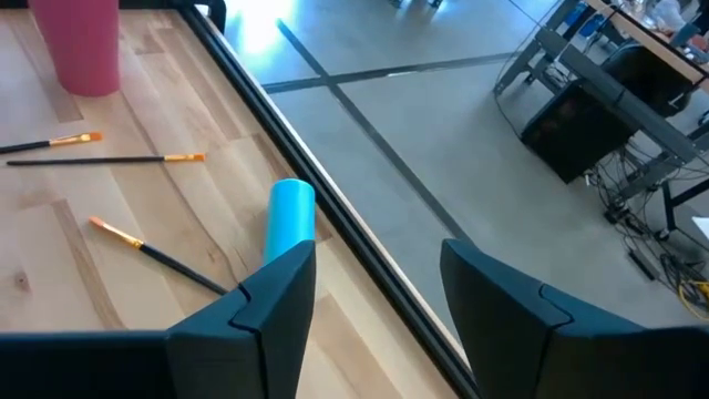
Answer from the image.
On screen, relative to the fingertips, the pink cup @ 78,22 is higher.
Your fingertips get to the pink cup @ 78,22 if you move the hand 27.5 cm left, 9.1 cm up and 28.3 cm forward.
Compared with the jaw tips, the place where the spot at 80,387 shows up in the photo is lower.
